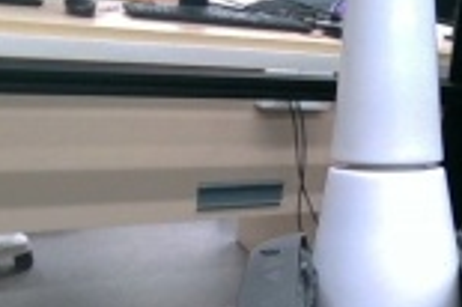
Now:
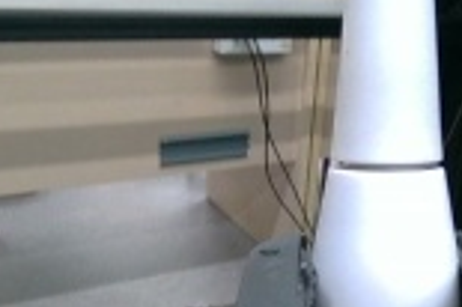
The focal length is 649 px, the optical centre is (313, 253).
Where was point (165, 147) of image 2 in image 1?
[203, 193]
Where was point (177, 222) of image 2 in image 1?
[206, 263]
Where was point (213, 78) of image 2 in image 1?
[253, 131]
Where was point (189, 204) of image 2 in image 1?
[219, 246]
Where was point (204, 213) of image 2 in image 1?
[233, 255]
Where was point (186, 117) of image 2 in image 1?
[224, 165]
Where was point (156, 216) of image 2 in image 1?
[187, 255]
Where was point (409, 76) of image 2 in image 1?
moved
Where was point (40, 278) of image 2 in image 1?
out of view
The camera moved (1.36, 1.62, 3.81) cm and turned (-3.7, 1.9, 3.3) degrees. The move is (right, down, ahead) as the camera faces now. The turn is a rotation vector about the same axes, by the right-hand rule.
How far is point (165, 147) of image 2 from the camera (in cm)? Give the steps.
Same point in image 1: (203, 193)
Lens distortion: small
Corrected for the turn = (203, 193) rotated by (3.7, -1.9, -3.3) degrees = (175, 157)
Disparity in x = 175 − 165 = 10 px
Pixels from centre = 175 − 313 = -138 px
Depth = (focal length × move right − pixels from centre × move ahead) / disparity = (649 × 1.36 − (-138) × 3.81) / 10 = (882.64 − (-525.78)) / 10 = 1408.42 / 10 = 140.8 cm
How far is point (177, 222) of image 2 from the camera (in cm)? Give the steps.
Same point in image 1: (206, 263)
Lens distortion: small
Corrected for the turn = (206, 263) rotated by (3.7, -1.9, -3.3) degrees = (183, 228)
Disparity in x = 183 − 177 = 6 px, too small to triangulate
Depth by eye ≈ 192.4 cm
